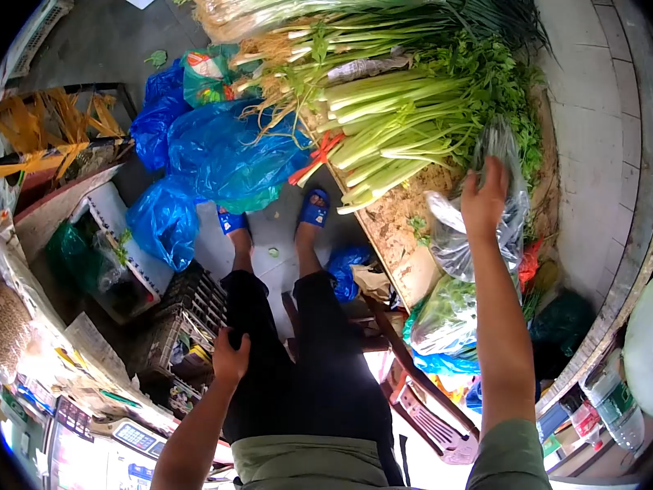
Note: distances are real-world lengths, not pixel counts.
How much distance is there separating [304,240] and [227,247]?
1.179ft

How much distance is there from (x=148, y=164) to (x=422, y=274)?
1010 mm

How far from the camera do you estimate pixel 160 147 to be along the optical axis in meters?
0.686

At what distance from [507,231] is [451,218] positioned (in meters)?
0.142

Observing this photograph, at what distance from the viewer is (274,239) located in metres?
1.116

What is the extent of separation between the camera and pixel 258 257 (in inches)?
44.90

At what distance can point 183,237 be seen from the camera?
0.929m

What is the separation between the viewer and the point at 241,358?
0.500 meters

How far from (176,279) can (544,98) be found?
1630mm

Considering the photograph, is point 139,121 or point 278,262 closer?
point 139,121

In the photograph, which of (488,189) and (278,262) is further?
(278,262)

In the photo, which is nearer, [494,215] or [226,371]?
[494,215]

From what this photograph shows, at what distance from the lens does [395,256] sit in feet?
2.040

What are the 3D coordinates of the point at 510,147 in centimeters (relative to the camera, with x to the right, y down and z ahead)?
(40.9, -22.2, 41.9)

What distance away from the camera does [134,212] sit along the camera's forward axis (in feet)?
2.576

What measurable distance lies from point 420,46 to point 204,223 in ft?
3.325

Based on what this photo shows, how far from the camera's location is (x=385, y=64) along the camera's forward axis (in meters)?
0.369

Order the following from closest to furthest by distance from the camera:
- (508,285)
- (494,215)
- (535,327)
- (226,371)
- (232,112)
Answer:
(508,285)
(494,215)
(226,371)
(232,112)
(535,327)

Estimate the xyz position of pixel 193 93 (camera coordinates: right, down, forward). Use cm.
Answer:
(-40.5, -45.4, 57.7)

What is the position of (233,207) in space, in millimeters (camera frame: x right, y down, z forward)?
(-328, -132, 840)

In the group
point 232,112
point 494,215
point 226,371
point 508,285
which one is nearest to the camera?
point 508,285

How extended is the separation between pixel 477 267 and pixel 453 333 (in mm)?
372

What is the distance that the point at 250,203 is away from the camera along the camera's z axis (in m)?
0.798
